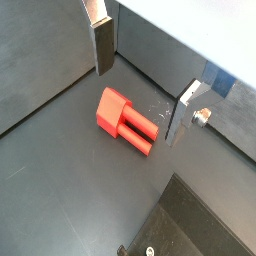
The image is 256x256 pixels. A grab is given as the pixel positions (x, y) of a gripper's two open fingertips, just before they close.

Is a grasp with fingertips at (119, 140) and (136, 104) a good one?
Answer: Yes

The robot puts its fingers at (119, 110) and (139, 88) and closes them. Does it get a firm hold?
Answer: No

